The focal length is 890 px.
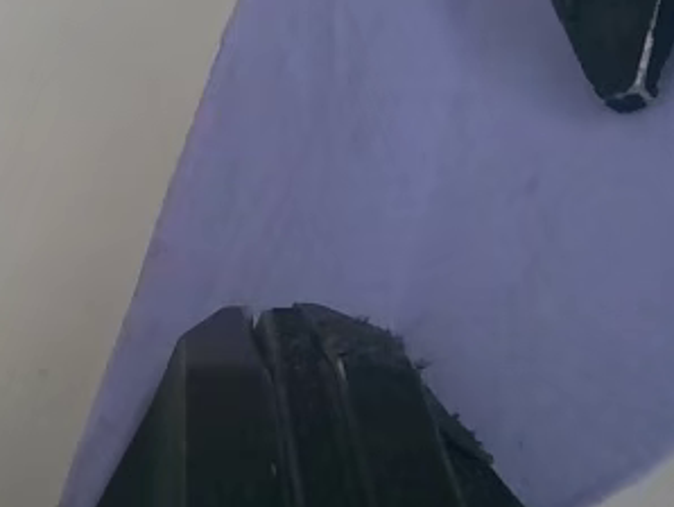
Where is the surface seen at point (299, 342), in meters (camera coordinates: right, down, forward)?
(-0.003, 0.008, 0.076)

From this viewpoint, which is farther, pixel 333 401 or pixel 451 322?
pixel 451 322

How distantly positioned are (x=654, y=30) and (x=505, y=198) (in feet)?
0.077

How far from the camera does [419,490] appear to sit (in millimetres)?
65

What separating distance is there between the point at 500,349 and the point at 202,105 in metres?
0.053

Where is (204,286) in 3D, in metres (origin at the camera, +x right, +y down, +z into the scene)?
(-0.016, 0.004, 0.104)

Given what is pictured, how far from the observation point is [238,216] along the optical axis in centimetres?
10.9

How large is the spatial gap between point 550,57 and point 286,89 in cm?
3.3

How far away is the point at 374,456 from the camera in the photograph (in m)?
0.066

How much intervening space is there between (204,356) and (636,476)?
46mm

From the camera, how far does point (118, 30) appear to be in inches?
5.18

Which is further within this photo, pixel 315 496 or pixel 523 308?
pixel 523 308

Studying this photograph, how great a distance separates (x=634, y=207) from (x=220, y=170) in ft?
0.159

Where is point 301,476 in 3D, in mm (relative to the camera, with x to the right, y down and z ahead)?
(-3, 16, 64)

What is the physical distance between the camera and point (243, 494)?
0.061 meters

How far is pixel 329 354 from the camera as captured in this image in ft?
0.246

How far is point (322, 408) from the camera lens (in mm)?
70

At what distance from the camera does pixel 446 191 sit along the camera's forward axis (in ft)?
0.358

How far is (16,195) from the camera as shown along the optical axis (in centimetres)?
11.3
